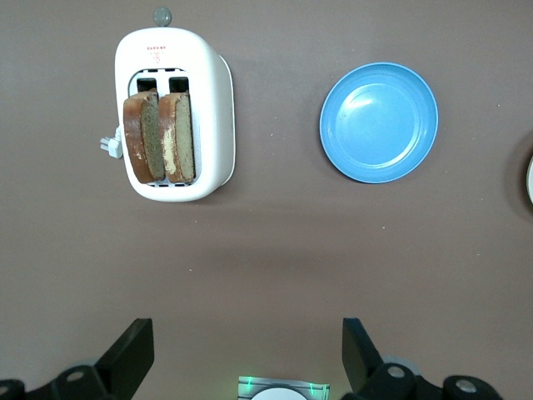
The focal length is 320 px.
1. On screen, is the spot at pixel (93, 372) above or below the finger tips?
below
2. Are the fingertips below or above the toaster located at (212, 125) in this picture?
below
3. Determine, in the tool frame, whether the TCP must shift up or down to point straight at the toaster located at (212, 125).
up
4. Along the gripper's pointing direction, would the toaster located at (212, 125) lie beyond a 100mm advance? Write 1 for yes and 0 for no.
1
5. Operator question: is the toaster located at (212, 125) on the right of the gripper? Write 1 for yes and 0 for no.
0
